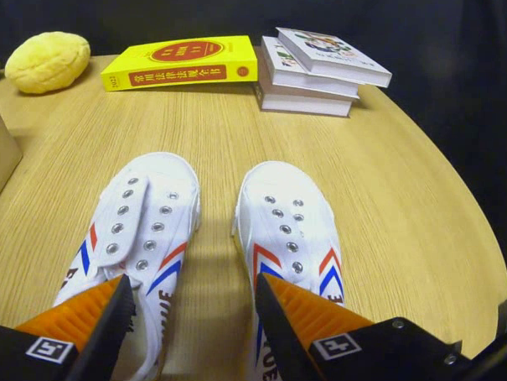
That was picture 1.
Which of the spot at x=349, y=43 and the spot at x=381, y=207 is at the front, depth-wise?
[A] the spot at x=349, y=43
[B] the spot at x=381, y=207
B
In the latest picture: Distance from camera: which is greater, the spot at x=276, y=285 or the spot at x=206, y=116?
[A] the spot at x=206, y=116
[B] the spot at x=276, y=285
A
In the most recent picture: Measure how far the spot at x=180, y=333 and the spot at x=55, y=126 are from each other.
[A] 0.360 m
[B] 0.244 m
A
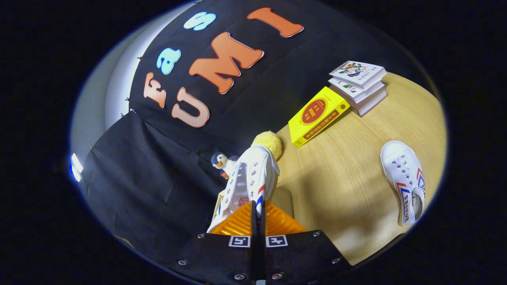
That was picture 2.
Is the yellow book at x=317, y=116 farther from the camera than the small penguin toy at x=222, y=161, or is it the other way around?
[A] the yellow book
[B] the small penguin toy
B
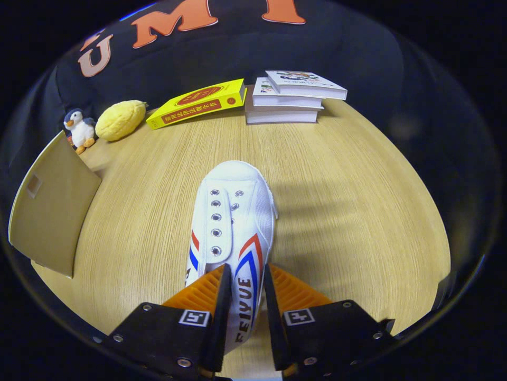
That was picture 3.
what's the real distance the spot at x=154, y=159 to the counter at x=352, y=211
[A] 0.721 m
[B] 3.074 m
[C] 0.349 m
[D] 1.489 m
C
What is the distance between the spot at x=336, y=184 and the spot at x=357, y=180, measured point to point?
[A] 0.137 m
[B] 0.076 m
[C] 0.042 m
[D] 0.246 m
C
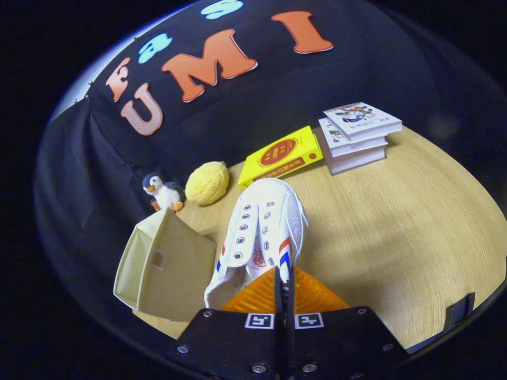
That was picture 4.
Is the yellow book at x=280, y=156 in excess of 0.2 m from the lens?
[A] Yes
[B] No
A
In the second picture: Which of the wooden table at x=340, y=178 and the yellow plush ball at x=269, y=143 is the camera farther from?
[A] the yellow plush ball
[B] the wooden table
A
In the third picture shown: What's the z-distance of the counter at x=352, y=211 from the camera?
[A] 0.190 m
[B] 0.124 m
A
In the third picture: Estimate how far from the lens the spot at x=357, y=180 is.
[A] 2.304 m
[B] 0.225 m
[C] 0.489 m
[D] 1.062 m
B
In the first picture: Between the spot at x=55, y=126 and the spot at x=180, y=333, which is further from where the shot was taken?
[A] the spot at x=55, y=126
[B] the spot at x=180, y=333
A
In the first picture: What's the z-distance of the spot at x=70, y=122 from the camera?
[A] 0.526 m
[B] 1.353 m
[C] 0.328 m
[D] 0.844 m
C
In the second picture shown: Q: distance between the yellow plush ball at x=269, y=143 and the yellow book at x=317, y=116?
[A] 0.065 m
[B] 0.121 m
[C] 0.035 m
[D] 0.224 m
D
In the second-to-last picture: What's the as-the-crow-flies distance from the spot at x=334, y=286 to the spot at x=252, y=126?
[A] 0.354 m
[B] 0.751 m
A
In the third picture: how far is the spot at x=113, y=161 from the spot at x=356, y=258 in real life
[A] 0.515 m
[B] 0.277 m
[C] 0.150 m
A
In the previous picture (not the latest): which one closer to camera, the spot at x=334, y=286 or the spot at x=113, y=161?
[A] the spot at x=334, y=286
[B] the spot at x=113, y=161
A
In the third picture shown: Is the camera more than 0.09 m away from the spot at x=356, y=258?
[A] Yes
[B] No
A
